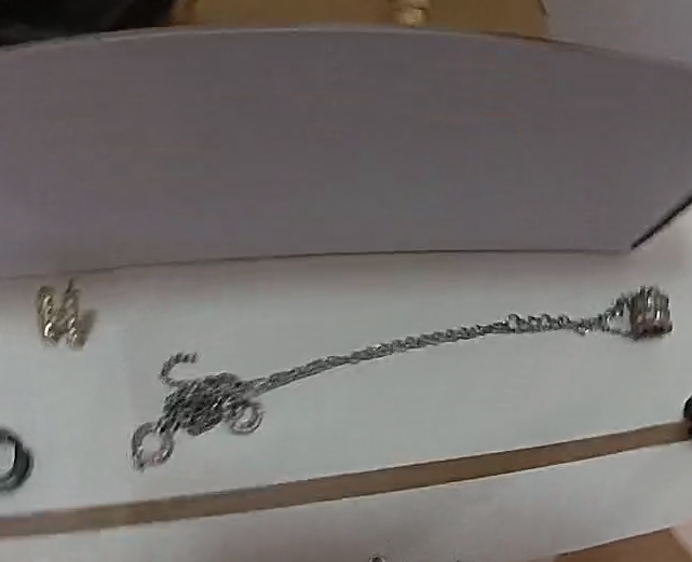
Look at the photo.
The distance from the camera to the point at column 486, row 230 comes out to 14.0 centimetres.
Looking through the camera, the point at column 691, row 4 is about 13.3 centimetres away.
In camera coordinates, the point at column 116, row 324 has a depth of 12.5 centimetres.
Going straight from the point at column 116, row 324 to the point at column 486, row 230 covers 7.9 centimetres.
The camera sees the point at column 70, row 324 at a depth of 12.4 centimetres.
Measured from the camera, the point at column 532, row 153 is 12.0 centimetres away.
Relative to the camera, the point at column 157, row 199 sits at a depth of 11.8 centimetres.
